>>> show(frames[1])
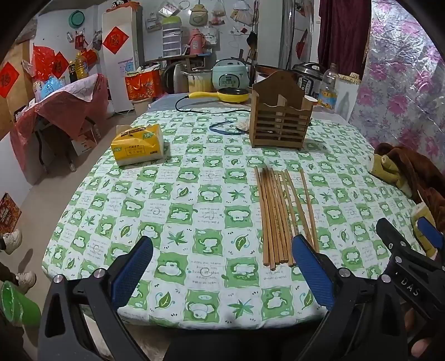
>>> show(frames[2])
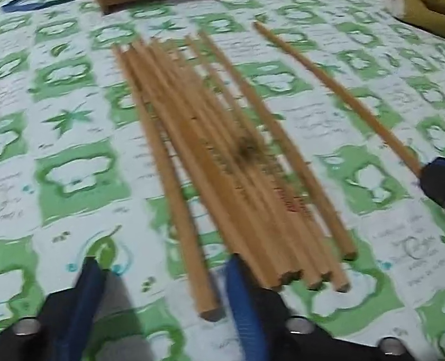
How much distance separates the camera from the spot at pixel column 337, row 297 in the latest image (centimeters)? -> 12.3 centimeters
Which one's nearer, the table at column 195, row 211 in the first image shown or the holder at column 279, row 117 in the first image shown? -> the table
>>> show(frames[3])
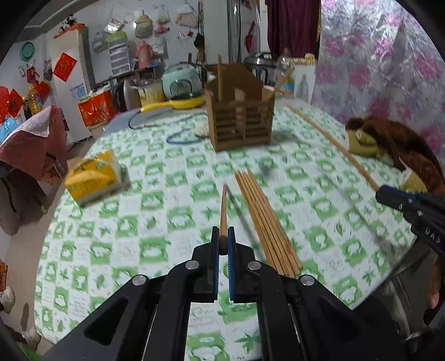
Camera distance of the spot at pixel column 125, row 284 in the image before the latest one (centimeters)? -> 11.8 centimeters
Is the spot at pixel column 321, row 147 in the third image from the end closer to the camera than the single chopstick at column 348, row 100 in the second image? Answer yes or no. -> no
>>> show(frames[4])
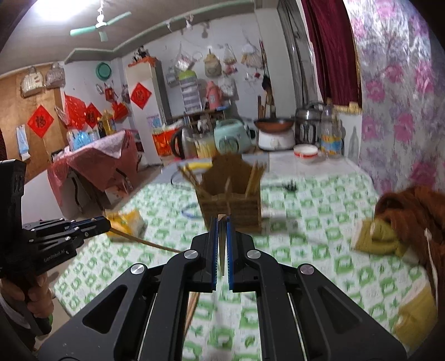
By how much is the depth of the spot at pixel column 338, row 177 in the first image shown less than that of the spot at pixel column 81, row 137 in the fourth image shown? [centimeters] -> 93.2 centimeters
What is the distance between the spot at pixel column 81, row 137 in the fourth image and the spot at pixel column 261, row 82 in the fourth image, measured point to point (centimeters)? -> 237.7 centimeters
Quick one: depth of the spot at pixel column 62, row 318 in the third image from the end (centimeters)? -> 7.5 centimeters
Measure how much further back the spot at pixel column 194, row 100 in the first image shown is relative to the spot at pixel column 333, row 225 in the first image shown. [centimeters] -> 45.4 centimeters
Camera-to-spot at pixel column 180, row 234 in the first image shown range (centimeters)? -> 24.9 centimeters
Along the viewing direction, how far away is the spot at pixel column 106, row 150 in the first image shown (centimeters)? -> 138.4 centimeters
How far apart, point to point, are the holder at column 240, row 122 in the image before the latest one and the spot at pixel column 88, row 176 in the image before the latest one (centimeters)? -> 33.8 centimeters
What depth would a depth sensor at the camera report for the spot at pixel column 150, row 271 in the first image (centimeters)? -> 20.3 centimeters
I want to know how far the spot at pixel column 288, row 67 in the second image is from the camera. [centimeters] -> 23.1 centimeters
